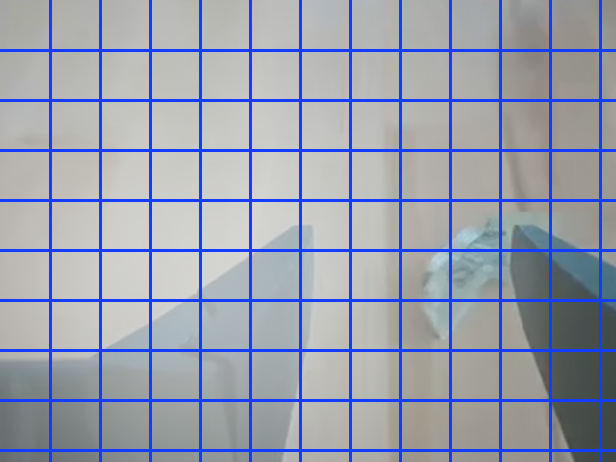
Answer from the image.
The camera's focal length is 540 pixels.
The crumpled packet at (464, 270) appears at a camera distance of 6 in.
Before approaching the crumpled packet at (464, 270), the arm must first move 1 in to the right and 1 in down.
